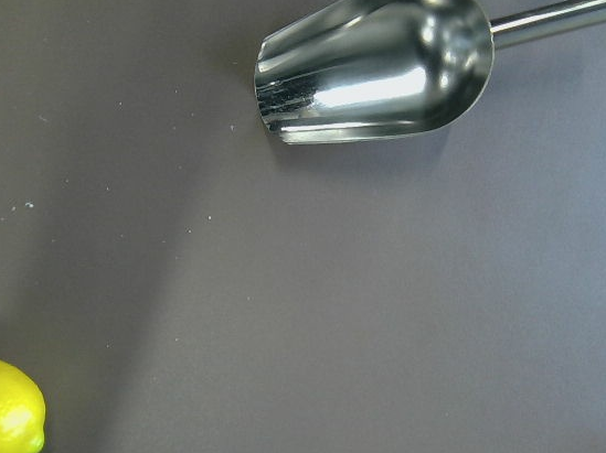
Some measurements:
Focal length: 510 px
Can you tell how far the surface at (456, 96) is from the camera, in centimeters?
about 32.0 centimeters
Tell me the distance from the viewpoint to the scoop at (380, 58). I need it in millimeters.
about 323 millimeters
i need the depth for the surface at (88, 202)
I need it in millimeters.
about 339 millimeters
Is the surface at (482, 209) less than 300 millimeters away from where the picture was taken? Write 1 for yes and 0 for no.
0
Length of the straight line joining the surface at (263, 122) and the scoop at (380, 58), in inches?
about 3.4 inches
